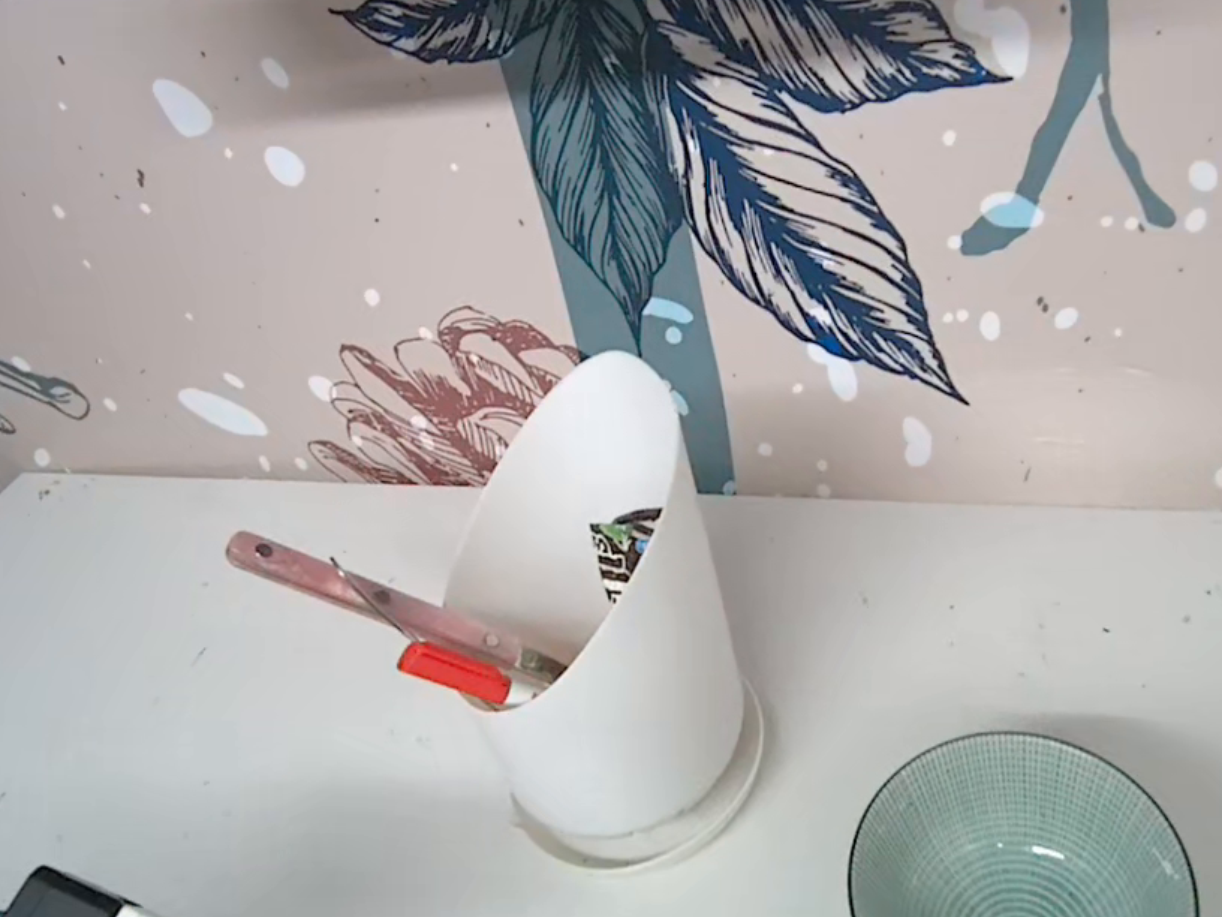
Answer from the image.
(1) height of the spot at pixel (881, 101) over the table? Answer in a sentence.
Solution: Relative to the table, the height of the spot at pixel (881, 101) is 19.6 centimetres.
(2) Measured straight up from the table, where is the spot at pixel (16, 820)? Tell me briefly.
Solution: The spot at pixel (16, 820) is 0.0 centimetres above the table.
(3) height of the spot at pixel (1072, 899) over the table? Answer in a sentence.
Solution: Relative to the table, the height of the spot at pixel (1072, 899) is 2.7 centimetres.
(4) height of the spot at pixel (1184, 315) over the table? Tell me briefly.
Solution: The spot at pixel (1184, 315) is 8.2 centimetres above the table.
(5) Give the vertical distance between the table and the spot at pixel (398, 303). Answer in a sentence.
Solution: Measured up from the table, the spot at pixel (398, 303) is at 11.1 centimetres.
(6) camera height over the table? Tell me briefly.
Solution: The camera is 37.8 centimetres above the table.
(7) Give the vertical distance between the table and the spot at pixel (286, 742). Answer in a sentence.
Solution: Measured up from the table, the spot at pixel (286, 742) is at 0.0 centimetres.
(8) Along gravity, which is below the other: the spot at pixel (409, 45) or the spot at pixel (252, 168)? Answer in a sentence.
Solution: Of the spot at pixel (409, 45) and the spot at pixel (252, 168), the spot at pixel (252, 168) is lower.
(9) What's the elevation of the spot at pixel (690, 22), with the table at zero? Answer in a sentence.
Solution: Measured up from the table, the spot at pixel (690, 22) is at 24.0 centimetres.
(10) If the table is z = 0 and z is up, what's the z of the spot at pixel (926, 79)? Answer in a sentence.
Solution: Relative to the table, the height of the spot at pixel (926, 79) is 20.4 centimetres.
